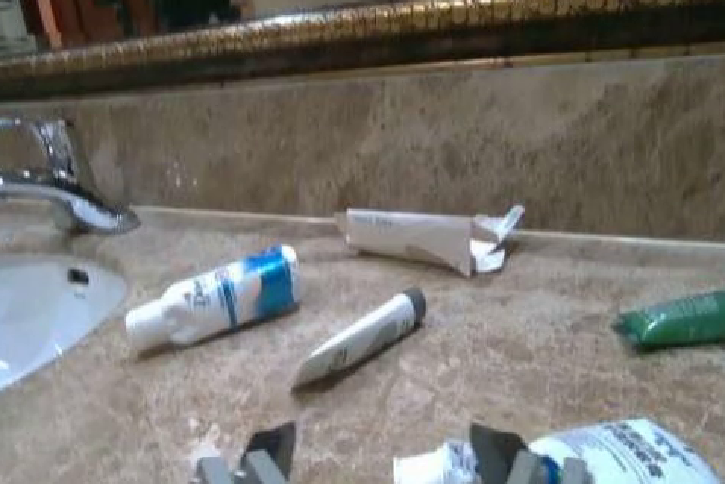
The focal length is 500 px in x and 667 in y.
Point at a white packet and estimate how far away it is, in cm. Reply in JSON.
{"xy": [639, 463], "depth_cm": 23.8}
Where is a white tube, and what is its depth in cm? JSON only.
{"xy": [390, 320], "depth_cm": 36.6}
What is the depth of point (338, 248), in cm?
52.9
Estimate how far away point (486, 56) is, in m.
0.477
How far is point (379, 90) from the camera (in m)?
0.529
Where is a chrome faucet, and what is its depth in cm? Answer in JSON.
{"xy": [67, 184], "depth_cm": 63.7}
